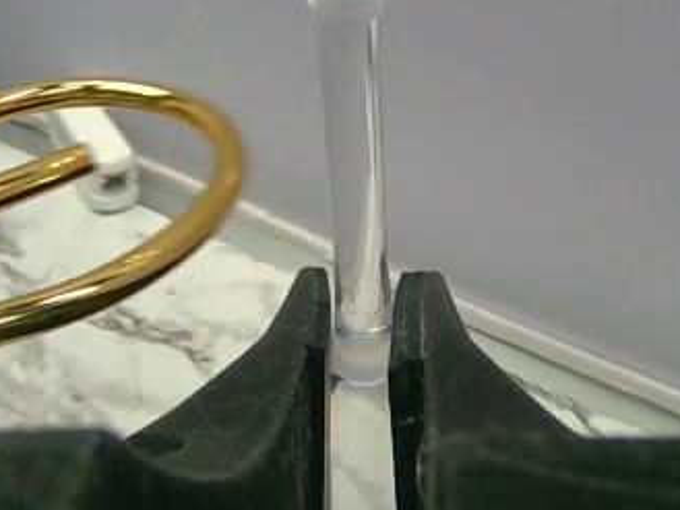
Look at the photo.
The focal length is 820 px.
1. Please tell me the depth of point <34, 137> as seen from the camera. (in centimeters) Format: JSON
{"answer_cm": 58.1}
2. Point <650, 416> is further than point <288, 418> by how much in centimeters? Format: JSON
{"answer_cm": 30.5}
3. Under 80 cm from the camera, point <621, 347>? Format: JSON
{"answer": true}
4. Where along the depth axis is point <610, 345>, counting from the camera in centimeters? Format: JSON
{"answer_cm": 41.7}
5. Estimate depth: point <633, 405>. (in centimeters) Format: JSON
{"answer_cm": 39.6}
